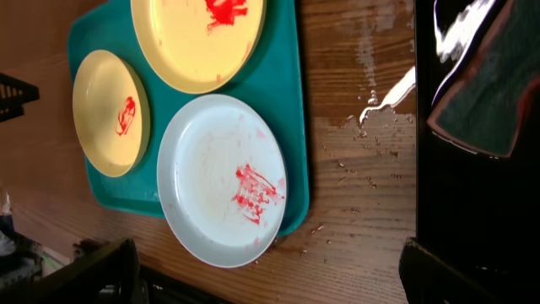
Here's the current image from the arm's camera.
Is the gripper lined up with the tray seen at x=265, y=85 to within 30 mm? Answer in JSON.
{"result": true}
What distance along the pointing axis separates the jaws from the tray? Report lengths in millimeters. A rough figure will do. Answer in JSON.
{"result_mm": 213}
Left or right of the claw is the yellow plate seen at x=111, y=112? Answer in JSON.
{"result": "left"}
From the fingertips, how far forward (along the gripper axis) is the yellow plate seen at x=111, y=112? Report lengths in millimeters. A rough figure will do. Answer in JSON.
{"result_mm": 341}
